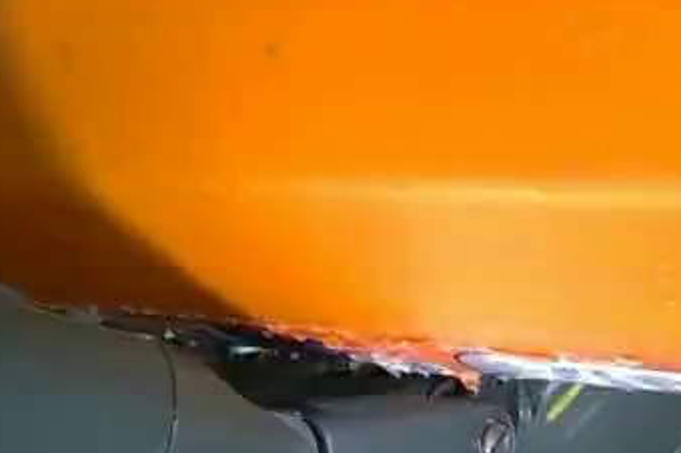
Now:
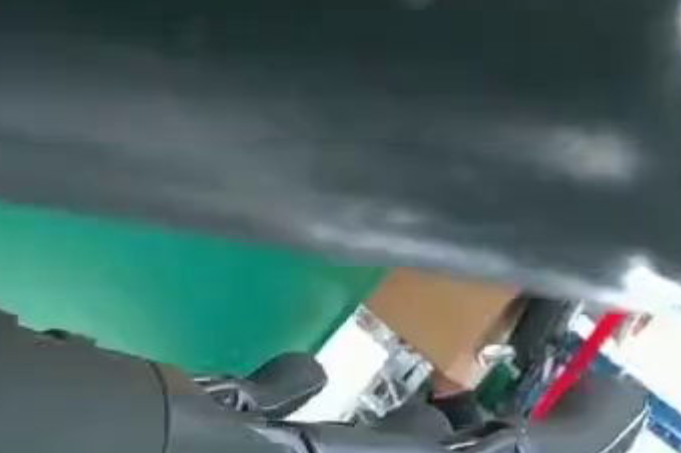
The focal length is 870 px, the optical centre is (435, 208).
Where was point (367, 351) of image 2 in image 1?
hidden
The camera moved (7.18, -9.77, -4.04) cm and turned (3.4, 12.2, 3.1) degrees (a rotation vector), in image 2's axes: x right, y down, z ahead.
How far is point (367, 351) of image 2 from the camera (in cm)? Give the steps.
Match in image 1: hidden, so can't triangulate
Depth by eye ≈ 88.3 cm
